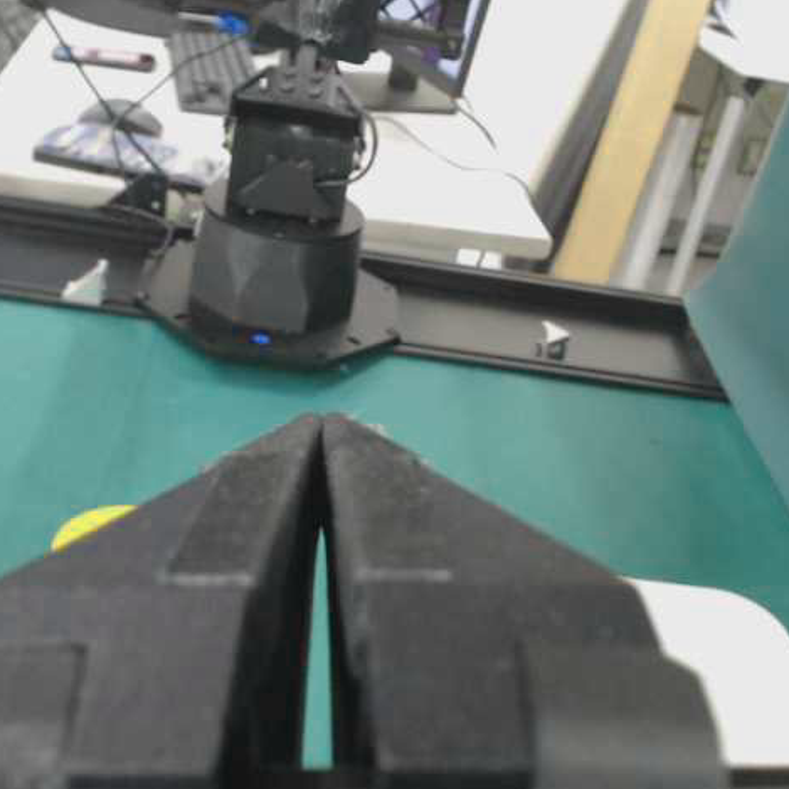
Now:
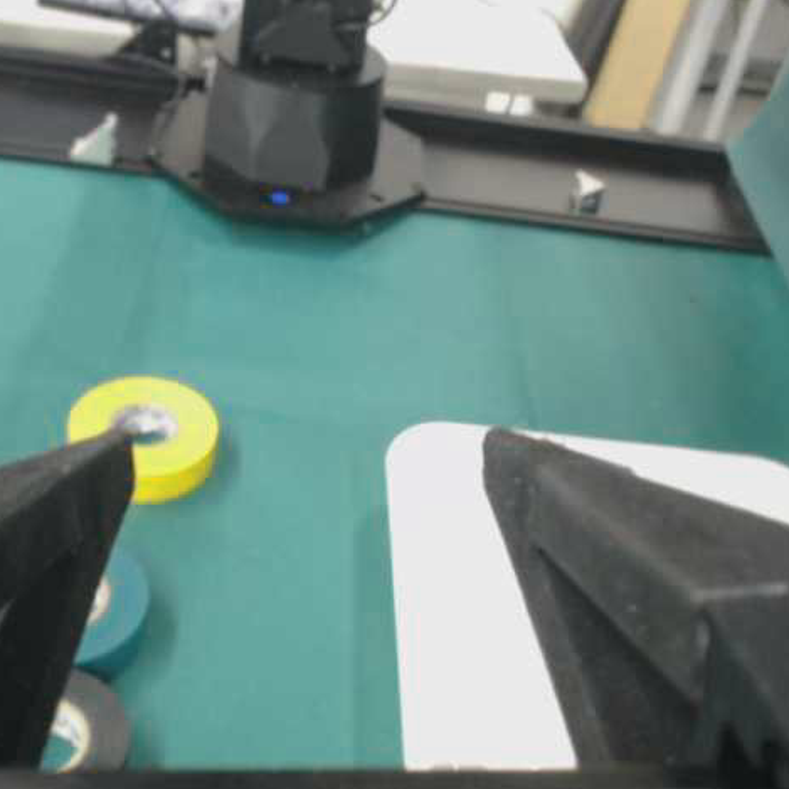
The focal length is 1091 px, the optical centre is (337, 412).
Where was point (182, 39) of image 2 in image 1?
[171, 193]
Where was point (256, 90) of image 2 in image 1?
[241, 239]
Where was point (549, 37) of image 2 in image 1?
[516, 200]
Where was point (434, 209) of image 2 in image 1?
[408, 352]
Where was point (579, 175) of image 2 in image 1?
[545, 324]
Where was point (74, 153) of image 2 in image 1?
[66, 295]
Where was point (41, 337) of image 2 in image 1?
[28, 466]
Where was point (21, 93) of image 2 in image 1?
[15, 239]
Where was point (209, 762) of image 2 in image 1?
out of view
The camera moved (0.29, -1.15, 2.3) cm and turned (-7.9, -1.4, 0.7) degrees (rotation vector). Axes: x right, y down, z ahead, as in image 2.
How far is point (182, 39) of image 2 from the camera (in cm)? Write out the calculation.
In image 1: (171, 193)
Lens distortion: small
Corrected for the turn = (171, 193) rotated by (7.9, 1.4, -0.7) degrees = (189, 34)
Shift in x = 189 - 182 = 7 px, too small to triangulate
Depth ~ 105.6 cm
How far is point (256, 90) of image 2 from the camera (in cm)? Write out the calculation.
In image 1: (241, 239)
Lens distortion: small
Corrected for the turn = (241, 239) rotated by (7.9, 1.4, -0.7) degrees = (262, 82)
Shift in y = 82 - 90 = -8 px, too small to triangulate
Depth ~ 71.8 cm
